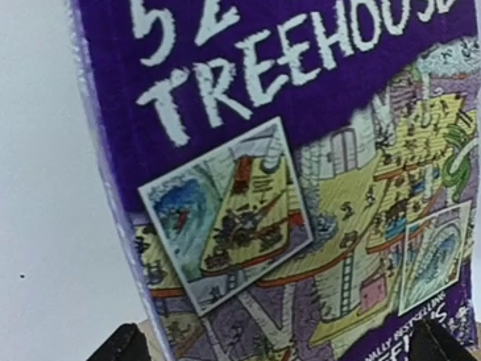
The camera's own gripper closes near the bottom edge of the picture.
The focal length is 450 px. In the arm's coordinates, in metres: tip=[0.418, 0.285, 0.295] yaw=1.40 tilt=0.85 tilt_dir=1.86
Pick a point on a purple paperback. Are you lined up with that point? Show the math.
Purple paperback: at (278, 131)
Spot straight below the gripper: (215, 312)
Offset right in the image ≈ 0.019 m
Offset up in the image ≈ 0.046 m
Image right, in the arm's axes = (cos(yaw), sin(yaw)) = (cos(1.40), sin(1.40)) = (0.170, 0.985)
Image up, in the arm's axes = (-sin(yaw), cos(yaw)) = (-0.985, 0.170)
Move = offset right × image right + offset up × image up = 0.019 × (0.170, 0.985) + 0.046 × (-0.985, 0.170) = (-0.042, 0.027) m
New position = tip + move = (0.418, 0.285) + (-0.042, 0.027) = (0.376, 0.312) m
Length of the move = √((-0.042)² + 0.027²) = 0.050 m
Lined up (within 0.02 m)? 0.050 ≥ 0.02, so no
